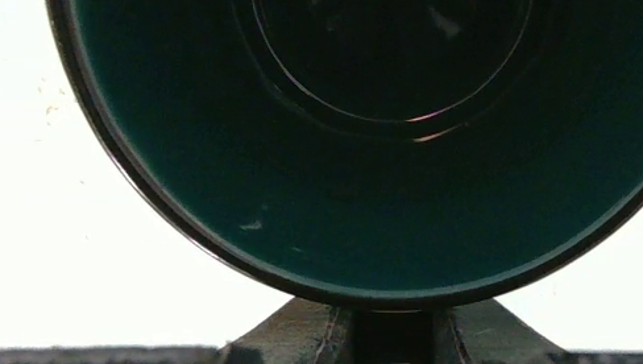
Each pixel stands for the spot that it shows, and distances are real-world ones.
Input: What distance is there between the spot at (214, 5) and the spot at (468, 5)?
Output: 0.064 m
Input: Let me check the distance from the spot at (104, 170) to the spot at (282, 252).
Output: 0.104 m
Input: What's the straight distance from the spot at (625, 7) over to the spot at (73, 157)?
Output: 0.159 m
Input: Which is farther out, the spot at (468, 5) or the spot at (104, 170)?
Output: The spot at (104, 170)
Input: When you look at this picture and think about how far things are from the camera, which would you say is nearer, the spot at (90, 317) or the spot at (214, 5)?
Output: The spot at (214, 5)
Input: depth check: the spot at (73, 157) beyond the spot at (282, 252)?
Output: Yes
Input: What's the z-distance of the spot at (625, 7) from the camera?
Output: 0.109 m
